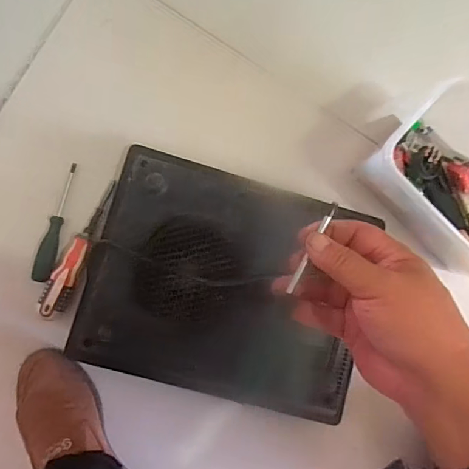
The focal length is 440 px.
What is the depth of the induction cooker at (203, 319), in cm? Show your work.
Opposite edges: (80, 296), (352, 371)
Real size ~ 35.2 cm
Size in pixels = sqrt((352 - 80)**2 + (371 - 296)**2) = 282 px
Distance from the camera = focal length * real size / size in pixels = 440 * 35.2 / 282 = 54.9 cm
